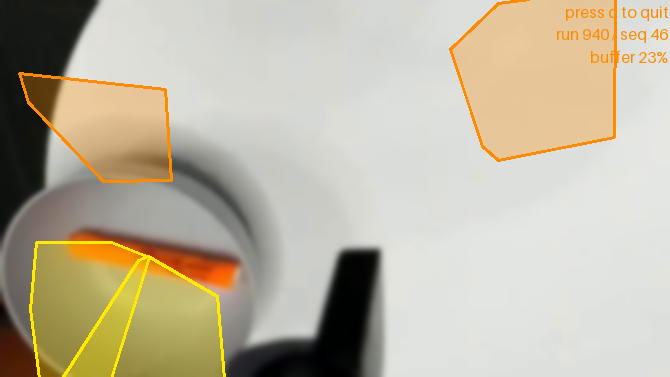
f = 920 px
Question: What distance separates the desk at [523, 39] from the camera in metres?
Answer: 0.586 metres

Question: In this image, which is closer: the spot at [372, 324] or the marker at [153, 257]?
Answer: the spot at [372, 324]

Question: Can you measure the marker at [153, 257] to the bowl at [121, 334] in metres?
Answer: 0.068 metres

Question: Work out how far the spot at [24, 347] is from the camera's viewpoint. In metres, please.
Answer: 1.750 metres

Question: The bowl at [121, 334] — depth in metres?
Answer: 0.706 metres

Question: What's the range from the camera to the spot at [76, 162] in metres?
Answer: 0.679 metres

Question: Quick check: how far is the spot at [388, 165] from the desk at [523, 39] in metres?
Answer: 0.127 metres

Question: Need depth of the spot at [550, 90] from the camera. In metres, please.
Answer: 0.596 metres

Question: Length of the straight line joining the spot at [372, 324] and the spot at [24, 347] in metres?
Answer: 1.726 metres

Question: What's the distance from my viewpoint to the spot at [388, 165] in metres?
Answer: 0.636 metres

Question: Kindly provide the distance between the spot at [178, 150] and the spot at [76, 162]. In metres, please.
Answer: 0.075 metres

